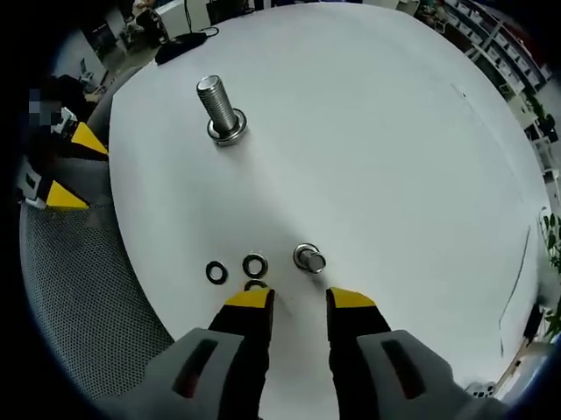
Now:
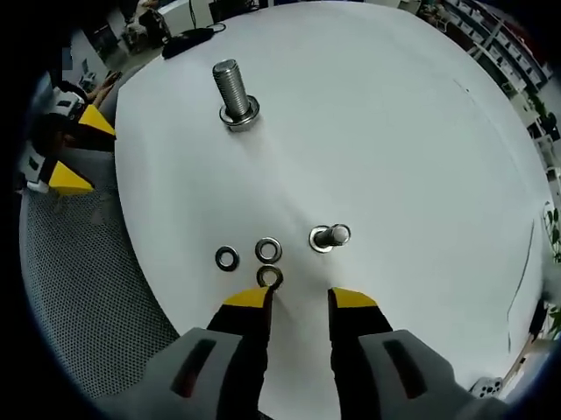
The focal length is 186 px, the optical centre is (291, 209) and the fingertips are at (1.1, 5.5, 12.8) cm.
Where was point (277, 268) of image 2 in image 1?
[264, 283]
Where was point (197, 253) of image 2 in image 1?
[188, 266]
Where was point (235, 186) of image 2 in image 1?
[223, 201]
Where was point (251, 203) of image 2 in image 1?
[239, 218]
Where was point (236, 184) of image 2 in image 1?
[224, 199]
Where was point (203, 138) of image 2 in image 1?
[193, 152]
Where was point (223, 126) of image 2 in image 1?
[211, 141]
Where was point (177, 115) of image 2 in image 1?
[167, 126]
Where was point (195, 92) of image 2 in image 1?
[186, 103]
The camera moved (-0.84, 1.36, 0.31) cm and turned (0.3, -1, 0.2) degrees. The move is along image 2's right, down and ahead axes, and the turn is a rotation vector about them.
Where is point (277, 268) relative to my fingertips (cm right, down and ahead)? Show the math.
Same point in image 1: (264, 283)
Lens distortion: too large to triangulate
Estimated depth ≈ 13.0 cm
Right of the camera ≈ -1.0 cm
Down from the camera ≈ 4.3 cm
From the fingertips = (right, down, depth) − fingertips = (-1.0, 4.3, 13.0) − (1.1, 5.5, 12.8) = (-2.1, -1.2, 0.2) cm
Between the fingers? maybe
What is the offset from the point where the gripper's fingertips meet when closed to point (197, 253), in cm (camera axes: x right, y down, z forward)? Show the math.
Same point in image 1: (188, 266)
Lens distortion: too large to triangulate
Estimated depth ≈ 13.3 cm
Right of the camera ≈ -7.6 cm
Down from the camera ≈ 3.6 cm
From the fingertips = (right, down, depth) − fingertips = (-7.6, 3.6, 13.3) − (1.1, 5.5, 12.8) = (-8.7, -1.9, 0.5) cm
Between the fingers? no
